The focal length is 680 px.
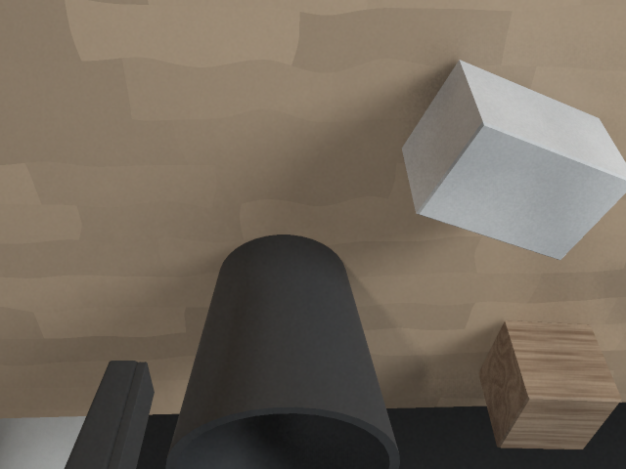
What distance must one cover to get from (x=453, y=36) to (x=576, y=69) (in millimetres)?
39

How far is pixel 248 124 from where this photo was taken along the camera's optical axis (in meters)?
0.204

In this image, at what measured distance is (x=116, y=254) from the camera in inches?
9.43

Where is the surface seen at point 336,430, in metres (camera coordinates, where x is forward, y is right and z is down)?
(0.230, 0.008, 0.067)

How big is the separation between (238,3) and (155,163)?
60 mm

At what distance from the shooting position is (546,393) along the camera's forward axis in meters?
0.249

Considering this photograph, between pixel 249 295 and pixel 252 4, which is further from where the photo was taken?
pixel 249 295

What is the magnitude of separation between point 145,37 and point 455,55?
0.086 meters

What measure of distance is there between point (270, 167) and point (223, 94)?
30mm

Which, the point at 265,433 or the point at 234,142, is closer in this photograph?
the point at 234,142

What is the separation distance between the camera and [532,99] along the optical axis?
19.3 centimetres

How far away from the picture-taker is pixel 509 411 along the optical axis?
0.263 meters

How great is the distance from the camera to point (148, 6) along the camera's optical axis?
0.581ft

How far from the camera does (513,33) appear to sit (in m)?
0.186

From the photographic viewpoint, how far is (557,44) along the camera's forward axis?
189mm

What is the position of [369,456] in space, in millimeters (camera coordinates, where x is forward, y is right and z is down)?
(214, 18, 71)
